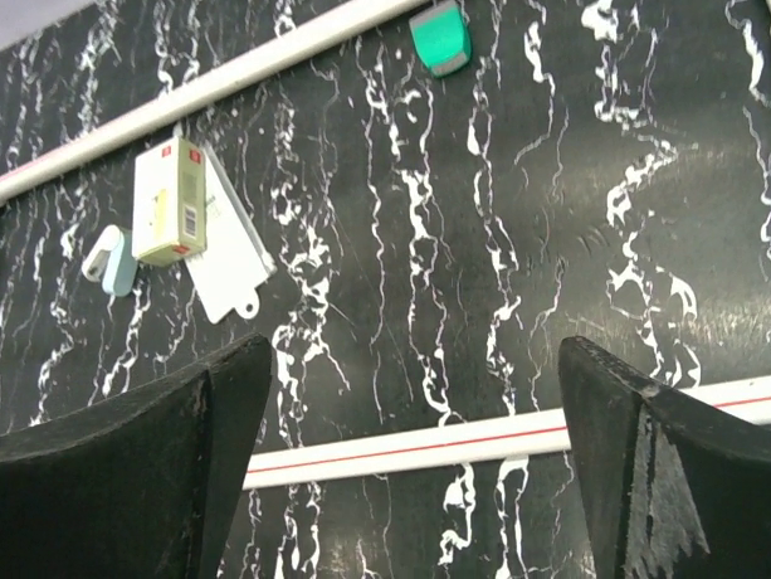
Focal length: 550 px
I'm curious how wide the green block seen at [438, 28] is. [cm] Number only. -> 4.3
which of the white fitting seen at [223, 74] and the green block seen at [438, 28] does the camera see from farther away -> white fitting
